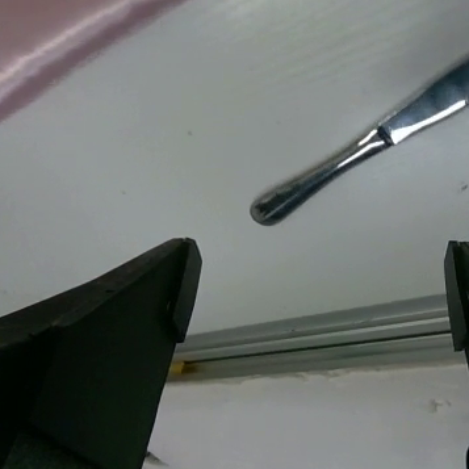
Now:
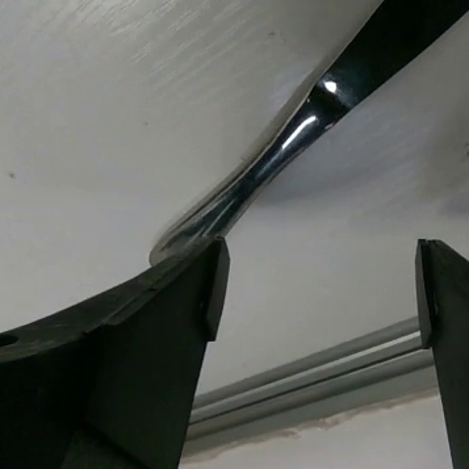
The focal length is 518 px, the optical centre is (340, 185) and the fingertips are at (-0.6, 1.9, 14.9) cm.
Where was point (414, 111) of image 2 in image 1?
[433, 154]
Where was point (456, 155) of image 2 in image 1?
[455, 188]
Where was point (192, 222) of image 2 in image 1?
[287, 189]
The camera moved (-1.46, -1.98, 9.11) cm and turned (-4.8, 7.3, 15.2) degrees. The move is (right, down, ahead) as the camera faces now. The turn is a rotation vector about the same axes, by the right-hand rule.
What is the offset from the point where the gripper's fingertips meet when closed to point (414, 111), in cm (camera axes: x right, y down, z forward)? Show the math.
In image 1: (433, 154)
Lens distortion: small
Without the rotation = (433, 154) rotated by (4.8, -7.3, -15.2) degrees = (350, 97)
Disparity in x = 350 − 414 = -64 px
Pixels from centre = 350 − 340 = 10 px
Depth = (focal length × move right − pixels from centre × move ahead) ÷ disparity = (518 × (-1.46) − 10 × 9.11) ÷ (-64) = (-756.28 − 91.1) ÷ (-64) = -847.38 ÷ (-64) = 13.2 cm
Right of the camera = (x − centre x) × depth ÷ focal length = (414 − 340) × 13.2 ÷ 518 = 1.9 cm
Down from the camera = (y − centre y) × depth ÷ focal length = (111 − 185) × 13.2 ÷ 518 = -1.9 cm
Offset = (right, down, depth) − fingertips = (1.9, -1.9, 13.2) − (-0.6, 1.9, 14.9) = (2.5, -3.8, -1.7) cm
Between the fingers? no
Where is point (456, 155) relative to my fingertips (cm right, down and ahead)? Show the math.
In image 1: (455, 188)
Lens distortion: small
Without the rotation = (455, 188) rotated by (4.8, -7.3, -15.2) degrees = (380, 124)
Disparity in x = 380 − 456 = -76 px
Pixels from centre = 380 − 340 = 40 px
Depth = (focal length × move right − pixels from centre × move ahead) ÷ disparity = (518 × (-1.46) − 40 × 9.11) ÷ (-76) = (-756.28 − 364.4) ÷ (-76) = -1120.68 ÷ (-76) = 14.7 cm
Right of the camera = (x − centre x) × depth ÷ focal length = (456 − 340) × 14.7 ÷ 518 = 3.3 cm
Down from the camera = (y − centre y) × depth ÷ focal length = (155 − 185) × 14.7 ÷ 518 = -0.9 cm
Offset = (right, down, depth) − fingertips = (3.3, -0.9, 14.7) − (-0.6, 1.9, 14.9) = (3.9, -2.8, -0.2) cm
Between the fingers? no
